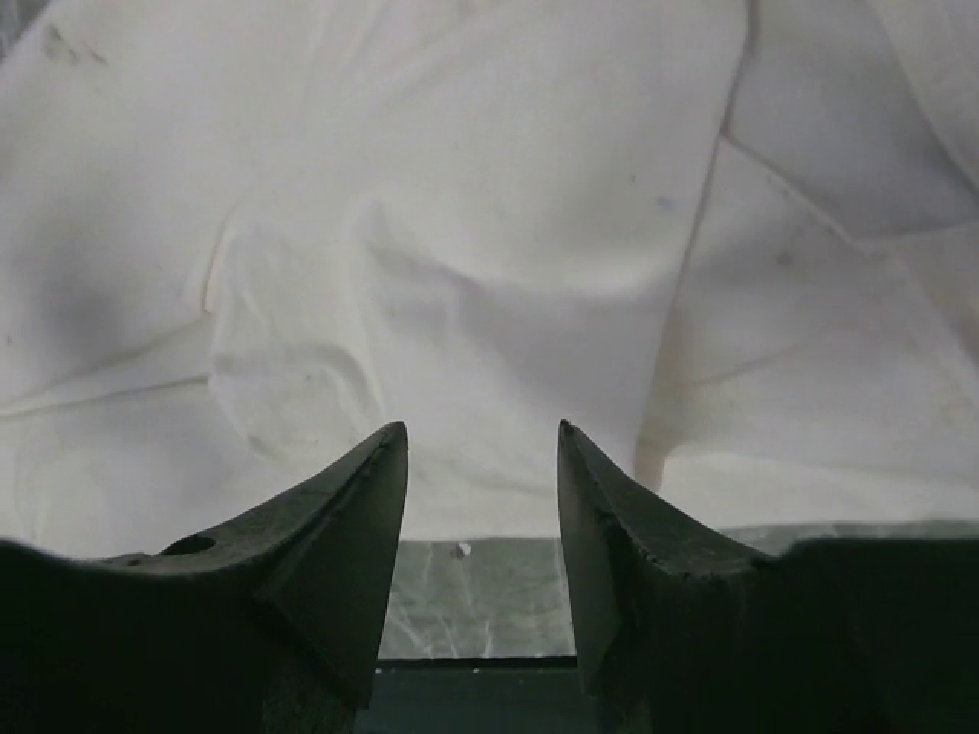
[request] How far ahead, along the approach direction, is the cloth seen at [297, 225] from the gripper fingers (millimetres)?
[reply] 95
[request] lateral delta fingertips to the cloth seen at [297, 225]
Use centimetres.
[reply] left by 6.9
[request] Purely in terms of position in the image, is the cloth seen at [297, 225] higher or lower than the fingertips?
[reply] higher
